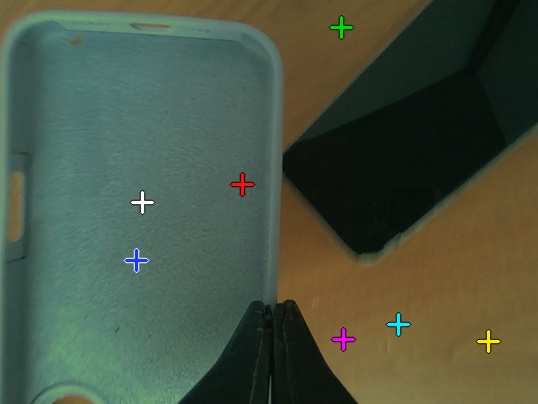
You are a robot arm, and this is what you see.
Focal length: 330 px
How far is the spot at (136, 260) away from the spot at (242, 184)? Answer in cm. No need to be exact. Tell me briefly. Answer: approx 5 cm
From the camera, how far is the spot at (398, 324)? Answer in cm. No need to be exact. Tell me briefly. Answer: 16 cm or so.
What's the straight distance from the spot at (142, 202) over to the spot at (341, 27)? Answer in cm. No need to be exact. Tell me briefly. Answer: It's about 13 cm.
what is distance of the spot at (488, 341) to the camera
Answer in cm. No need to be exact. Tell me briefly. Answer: Somewhere near 14 cm.
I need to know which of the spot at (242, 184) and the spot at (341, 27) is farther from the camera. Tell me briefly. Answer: The more distant is the spot at (341, 27).
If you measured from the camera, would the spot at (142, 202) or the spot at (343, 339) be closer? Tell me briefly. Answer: The spot at (142, 202).
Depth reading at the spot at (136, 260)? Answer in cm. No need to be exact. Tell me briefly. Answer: Looks like 12 cm.
